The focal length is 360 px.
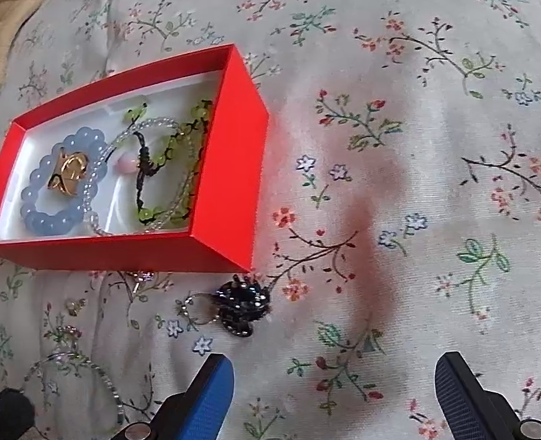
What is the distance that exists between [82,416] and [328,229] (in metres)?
0.18

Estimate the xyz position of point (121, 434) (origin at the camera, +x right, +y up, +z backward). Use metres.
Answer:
(-0.038, -0.049, -0.071)

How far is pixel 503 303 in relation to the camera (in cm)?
12.1

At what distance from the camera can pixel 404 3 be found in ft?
0.64

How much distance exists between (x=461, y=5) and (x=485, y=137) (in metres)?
0.10

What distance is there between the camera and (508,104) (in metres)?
0.15

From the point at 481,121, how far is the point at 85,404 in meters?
0.27

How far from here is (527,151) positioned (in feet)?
0.47

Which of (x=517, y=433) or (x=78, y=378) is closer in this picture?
(x=517, y=433)

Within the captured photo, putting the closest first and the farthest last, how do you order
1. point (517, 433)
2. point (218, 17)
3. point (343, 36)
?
point (517, 433)
point (343, 36)
point (218, 17)

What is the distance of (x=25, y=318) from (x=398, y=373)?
0.801 feet

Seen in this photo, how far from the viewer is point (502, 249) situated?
0.13 m

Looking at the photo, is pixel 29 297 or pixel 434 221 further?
pixel 29 297

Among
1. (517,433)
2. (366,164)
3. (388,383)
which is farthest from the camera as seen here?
(366,164)

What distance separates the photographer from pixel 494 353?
0.12 metres

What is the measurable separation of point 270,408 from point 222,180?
9.8cm

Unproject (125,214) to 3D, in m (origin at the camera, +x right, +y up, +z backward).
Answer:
(-0.070, 0.004, -0.165)

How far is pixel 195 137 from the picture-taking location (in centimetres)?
16.0

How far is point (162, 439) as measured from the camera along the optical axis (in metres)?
0.07

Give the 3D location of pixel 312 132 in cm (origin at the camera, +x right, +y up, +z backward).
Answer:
(2.1, 4.6, -18.9)

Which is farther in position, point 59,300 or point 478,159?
point 59,300

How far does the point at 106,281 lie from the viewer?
0.20m

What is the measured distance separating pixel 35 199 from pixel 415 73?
0.760ft
